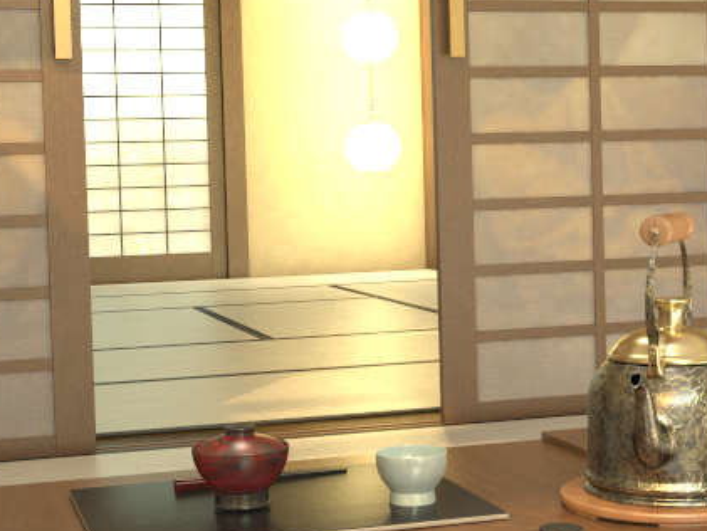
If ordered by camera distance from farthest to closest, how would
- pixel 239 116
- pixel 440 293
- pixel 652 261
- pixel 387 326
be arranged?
1. pixel 239 116
2. pixel 387 326
3. pixel 440 293
4. pixel 652 261

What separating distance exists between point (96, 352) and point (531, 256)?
2.40m

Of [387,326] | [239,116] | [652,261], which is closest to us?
[652,261]

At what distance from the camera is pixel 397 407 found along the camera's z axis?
14.2 ft

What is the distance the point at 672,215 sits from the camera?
1499 mm

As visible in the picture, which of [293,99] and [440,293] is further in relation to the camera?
[293,99]

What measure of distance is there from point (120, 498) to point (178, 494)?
0.20ft

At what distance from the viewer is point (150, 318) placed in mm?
7277

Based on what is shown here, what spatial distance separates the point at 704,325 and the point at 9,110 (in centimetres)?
202

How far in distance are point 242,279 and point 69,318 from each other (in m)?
5.99

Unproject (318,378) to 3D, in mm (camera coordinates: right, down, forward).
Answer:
(-117, 377, 4976)

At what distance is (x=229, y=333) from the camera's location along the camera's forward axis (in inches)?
255

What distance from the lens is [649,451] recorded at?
1.41 m

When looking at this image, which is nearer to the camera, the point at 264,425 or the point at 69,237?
the point at 69,237

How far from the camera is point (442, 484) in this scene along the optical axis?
5.29 ft

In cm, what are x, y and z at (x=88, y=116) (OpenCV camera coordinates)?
(-173, -97, 970)

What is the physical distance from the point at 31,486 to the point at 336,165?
8.52m

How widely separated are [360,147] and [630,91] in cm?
541

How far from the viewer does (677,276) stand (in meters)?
4.24

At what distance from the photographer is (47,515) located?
156 centimetres

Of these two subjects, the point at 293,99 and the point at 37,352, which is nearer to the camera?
the point at 37,352

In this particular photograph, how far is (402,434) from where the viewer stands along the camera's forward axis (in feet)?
12.8

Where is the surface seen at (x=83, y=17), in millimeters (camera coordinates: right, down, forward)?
(-1753, -1607, 9656)
